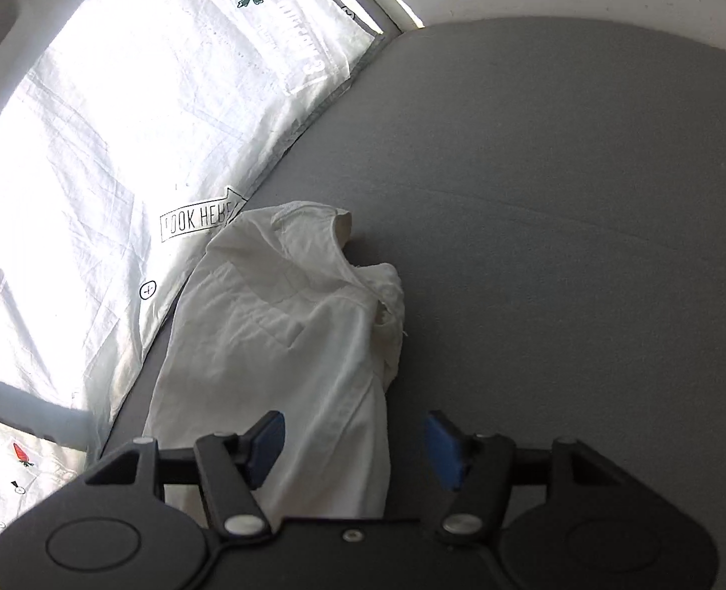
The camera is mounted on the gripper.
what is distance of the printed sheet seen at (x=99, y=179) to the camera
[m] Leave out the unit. 0.365
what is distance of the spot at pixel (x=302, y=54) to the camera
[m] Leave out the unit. 0.424
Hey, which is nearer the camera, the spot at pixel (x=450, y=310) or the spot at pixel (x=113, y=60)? spot at pixel (x=450, y=310)
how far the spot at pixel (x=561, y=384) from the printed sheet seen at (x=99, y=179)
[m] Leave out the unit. 0.510
